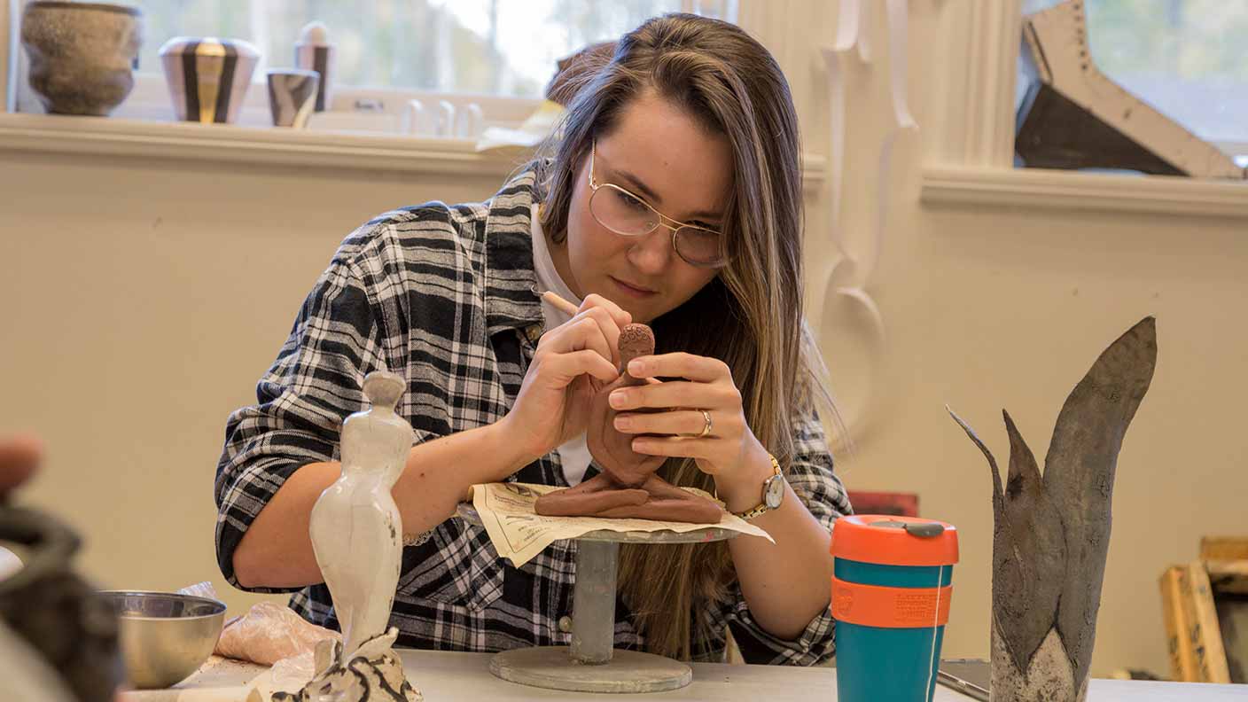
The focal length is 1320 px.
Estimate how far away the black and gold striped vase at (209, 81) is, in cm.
243.8
